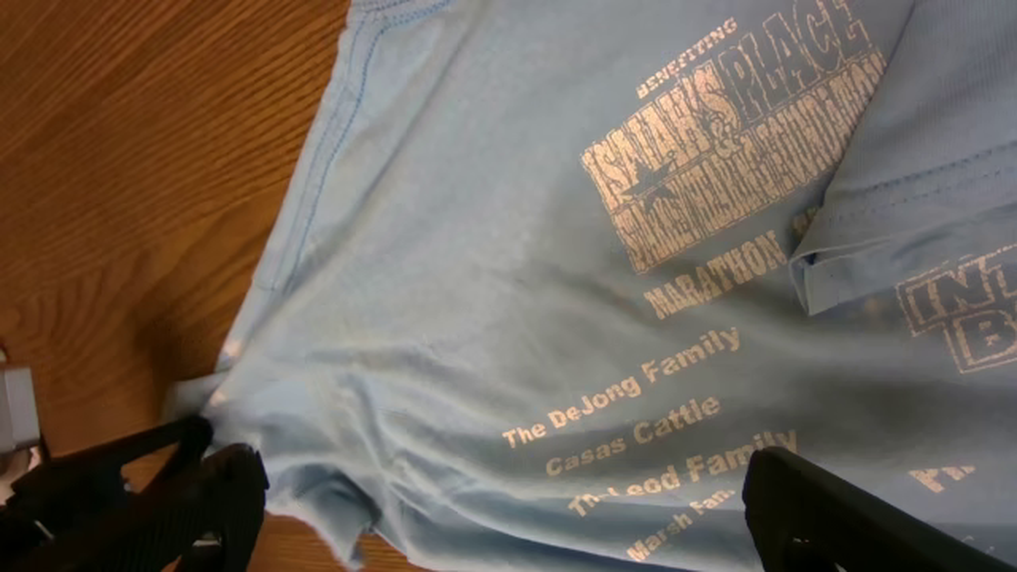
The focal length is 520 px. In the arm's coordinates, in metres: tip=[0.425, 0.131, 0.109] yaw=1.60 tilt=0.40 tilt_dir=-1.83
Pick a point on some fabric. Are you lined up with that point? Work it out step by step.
Fabric: pixel (641, 262)
Where the gripper would land: (619, 288)
Gap right in the picture ≈ 0.007 m
Gap up in the picture ≈ 0.011 m
Picture right, in the arm's axes = (cos(yaw), sin(yaw)) = (cos(1.60), sin(1.60)) = (-0.029, 1.000)
Picture up, in the arm's axes = (-sin(yaw), cos(yaw)) = (-1.000, -0.029)
Move = gap right * picture right + gap up * picture up = 0.007 * (-0.029, 1.000) + 0.011 * (-1.000, -0.029) = (-0.011, 0.007) m
New position = tip + move = (0.425, 0.131) + (-0.011, 0.007) = (0.414, 0.138) m
Length of the move = sqrt((-0.011)^2 + 0.007^2) = 0.013 m
Lined up (within 0.02 m)? 0.013 < 0.02, so yes
